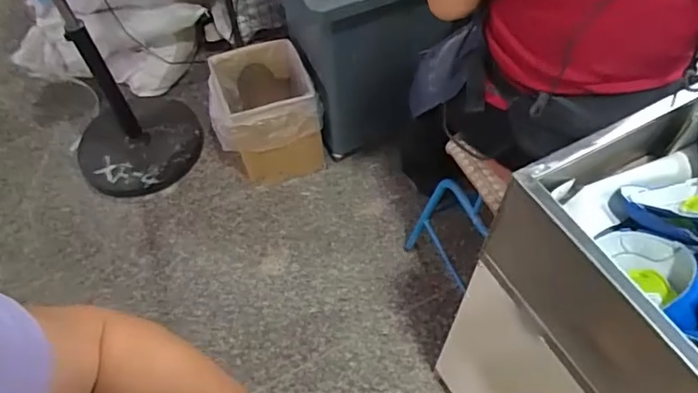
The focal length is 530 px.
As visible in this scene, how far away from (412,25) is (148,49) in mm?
889

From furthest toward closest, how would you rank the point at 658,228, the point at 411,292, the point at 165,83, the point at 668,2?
the point at 165,83, the point at 411,292, the point at 658,228, the point at 668,2

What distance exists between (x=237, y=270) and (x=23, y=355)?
4.420ft

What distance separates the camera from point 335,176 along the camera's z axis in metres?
1.809

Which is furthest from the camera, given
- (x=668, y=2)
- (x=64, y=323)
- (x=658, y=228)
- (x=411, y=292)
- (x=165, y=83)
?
(x=165, y=83)

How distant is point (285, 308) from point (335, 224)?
0.325 m

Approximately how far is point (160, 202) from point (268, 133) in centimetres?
49.7

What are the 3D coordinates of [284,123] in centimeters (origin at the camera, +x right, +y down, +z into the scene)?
(-18.8, -21.3, 155.5)

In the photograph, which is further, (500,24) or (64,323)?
(500,24)

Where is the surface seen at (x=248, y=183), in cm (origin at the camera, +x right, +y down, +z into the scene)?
(-34.3, -4.3, 181.0)

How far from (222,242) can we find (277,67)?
585mm

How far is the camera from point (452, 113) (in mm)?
1048

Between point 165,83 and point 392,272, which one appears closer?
point 392,272

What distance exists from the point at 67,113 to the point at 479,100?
1.659 meters

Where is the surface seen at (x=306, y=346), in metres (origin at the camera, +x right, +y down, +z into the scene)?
(-0.119, 0.422, 1.497)

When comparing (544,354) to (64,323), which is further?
(544,354)

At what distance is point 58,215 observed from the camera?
5.815 feet

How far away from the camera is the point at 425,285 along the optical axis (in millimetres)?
1597

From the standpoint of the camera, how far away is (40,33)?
1781 mm

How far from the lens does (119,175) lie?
5.856 ft

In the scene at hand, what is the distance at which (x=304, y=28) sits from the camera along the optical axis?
188.0cm

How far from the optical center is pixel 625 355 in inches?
43.43

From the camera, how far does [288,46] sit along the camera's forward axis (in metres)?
1.615
